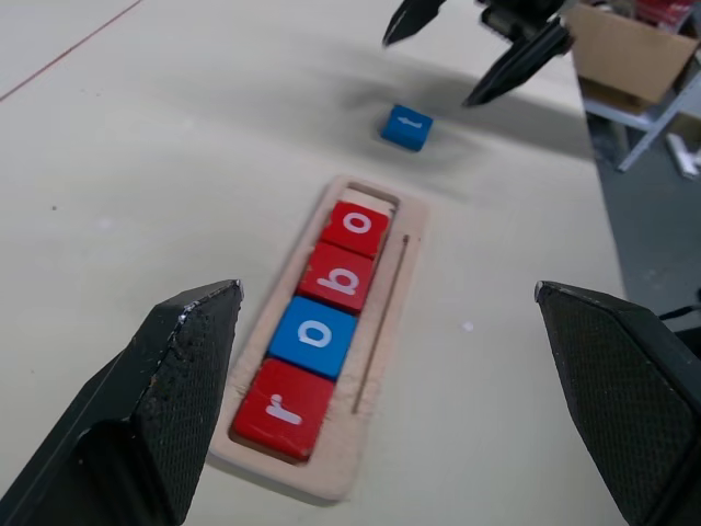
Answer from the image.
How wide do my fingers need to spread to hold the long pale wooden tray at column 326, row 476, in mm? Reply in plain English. From the image, the width of the long pale wooden tray at column 326, row 476 is estimated at 61mm.
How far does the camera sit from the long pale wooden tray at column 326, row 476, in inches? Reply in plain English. The long pale wooden tray at column 326, row 476 lies at roughly 6.3in from the camera.
